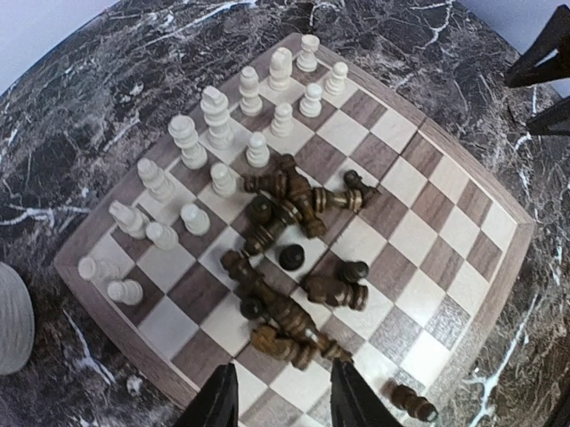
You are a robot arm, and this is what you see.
depth check: pixel <33, 118> vs pixel <478, 206>, which is farther I think pixel <33, 118>.
depth check: pixel <71, 87> vs pixel <461, 32>, which is farther I think pixel <461, 32>.
depth check: pixel <35, 358> vs pixel <458, 89>, which is farther I think pixel <458, 89>.
distance camera pixel <146, 134> About 241 millimetres from the camera.
Pixel <146, 134> from pixel <71, 87>, distance? 126 millimetres or so.
How much is the distance from pixel <461, 32> to pixel <35, 358>? That's roughly 596 millimetres.
